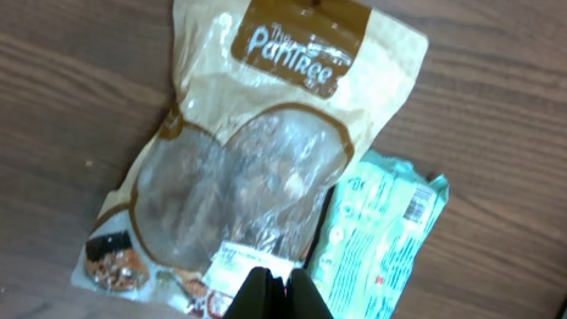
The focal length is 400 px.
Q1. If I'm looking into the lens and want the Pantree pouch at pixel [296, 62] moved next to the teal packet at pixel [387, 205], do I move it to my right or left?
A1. left

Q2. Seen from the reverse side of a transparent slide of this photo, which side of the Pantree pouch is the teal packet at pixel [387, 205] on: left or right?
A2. left

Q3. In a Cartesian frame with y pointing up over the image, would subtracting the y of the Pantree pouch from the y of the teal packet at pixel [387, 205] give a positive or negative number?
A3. negative

